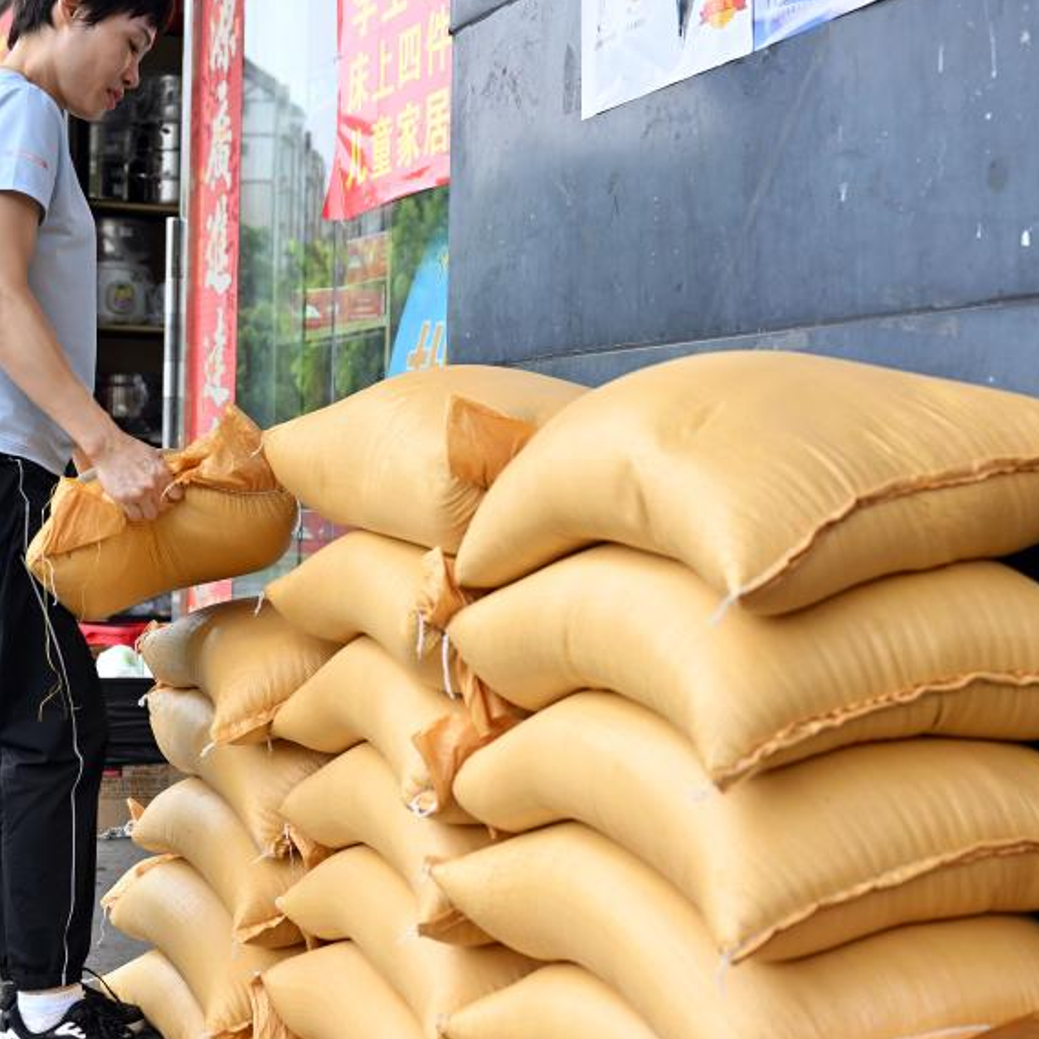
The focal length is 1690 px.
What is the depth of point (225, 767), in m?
2.432
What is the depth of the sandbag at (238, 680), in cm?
238.9
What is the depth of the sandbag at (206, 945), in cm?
252.0
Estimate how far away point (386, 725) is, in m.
2.117
